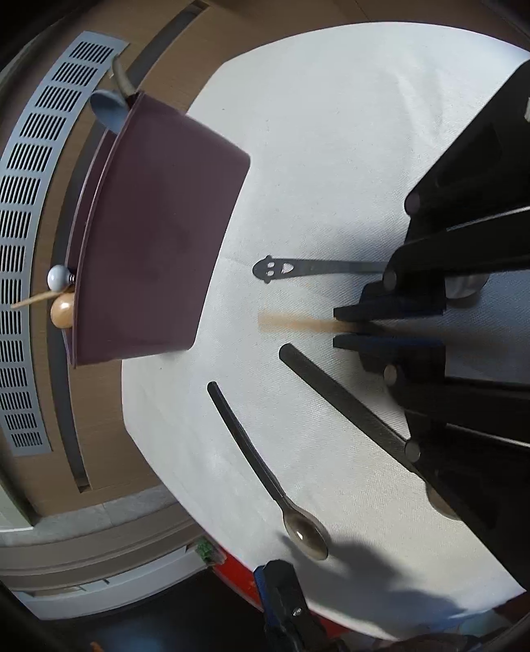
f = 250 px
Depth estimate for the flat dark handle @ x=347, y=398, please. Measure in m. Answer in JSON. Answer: {"result_m": 0.13}
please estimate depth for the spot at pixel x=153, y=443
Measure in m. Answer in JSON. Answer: {"result_m": 0.27}
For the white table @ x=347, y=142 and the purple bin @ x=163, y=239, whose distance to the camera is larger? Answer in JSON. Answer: {"result": "purple bin"}
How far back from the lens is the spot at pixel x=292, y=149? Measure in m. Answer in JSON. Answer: {"result_m": 0.14}
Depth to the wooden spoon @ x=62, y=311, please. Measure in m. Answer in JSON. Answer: {"result_m": 0.15}
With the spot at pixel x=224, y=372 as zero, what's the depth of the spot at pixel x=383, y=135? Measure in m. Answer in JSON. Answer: {"result_m": -0.08}
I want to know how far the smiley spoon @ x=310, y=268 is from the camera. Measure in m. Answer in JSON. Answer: {"result_m": 0.14}
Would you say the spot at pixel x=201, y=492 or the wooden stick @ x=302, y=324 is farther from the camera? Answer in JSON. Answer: {"result": "spot at pixel x=201, y=492"}
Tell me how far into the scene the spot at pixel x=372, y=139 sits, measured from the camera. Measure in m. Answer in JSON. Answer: {"result_m": 0.11}
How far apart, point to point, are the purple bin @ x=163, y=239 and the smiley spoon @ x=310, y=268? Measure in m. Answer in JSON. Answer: {"result_m": 0.09}
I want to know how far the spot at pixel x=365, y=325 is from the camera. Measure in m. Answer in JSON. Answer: {"result_m": 0.12}
